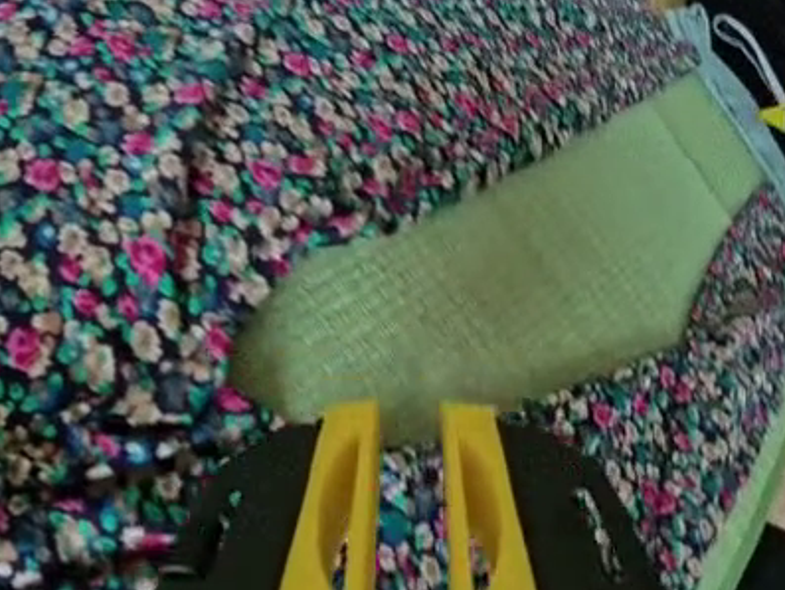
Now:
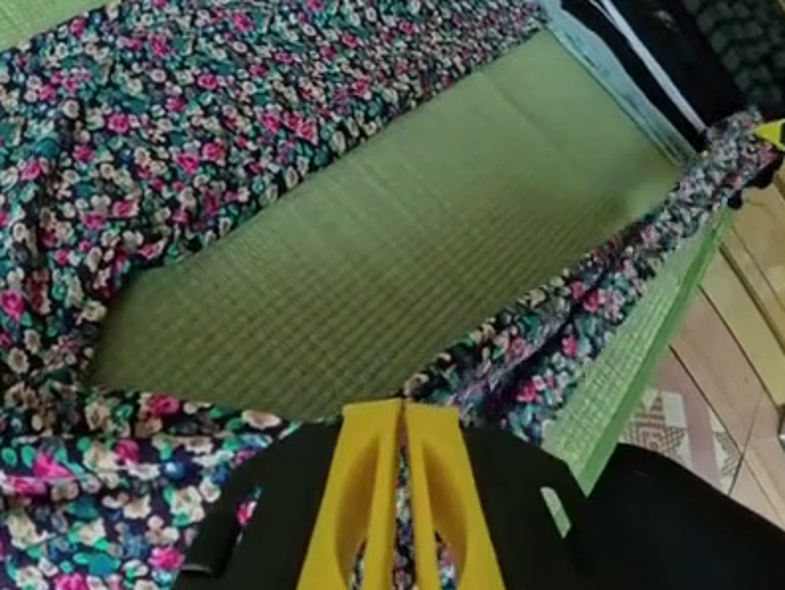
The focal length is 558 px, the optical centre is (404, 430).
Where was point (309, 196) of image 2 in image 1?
[502, 198]
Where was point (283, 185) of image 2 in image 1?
[484, 178]
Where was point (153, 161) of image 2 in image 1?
[338, 116]
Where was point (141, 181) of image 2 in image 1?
[324, 136]
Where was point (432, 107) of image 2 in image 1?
[611, 127]
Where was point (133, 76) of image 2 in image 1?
[314, 16]
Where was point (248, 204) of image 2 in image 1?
[449, 192]
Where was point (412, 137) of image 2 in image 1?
[594, 154]
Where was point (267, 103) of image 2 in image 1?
[461, 84]
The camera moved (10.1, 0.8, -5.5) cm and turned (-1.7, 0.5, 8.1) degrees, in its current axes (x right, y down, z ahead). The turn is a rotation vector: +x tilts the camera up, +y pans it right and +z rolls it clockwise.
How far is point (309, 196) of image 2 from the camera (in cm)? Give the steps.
Match in image 1: (502, 198)
Lens distortion: too large to triangulate
Depth ≈ 36.1 cm
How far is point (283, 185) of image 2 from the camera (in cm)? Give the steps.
Match in image 1: (484, 178)
Lens distortion: too large to triangulate
Depth ≈ 34.6 cm
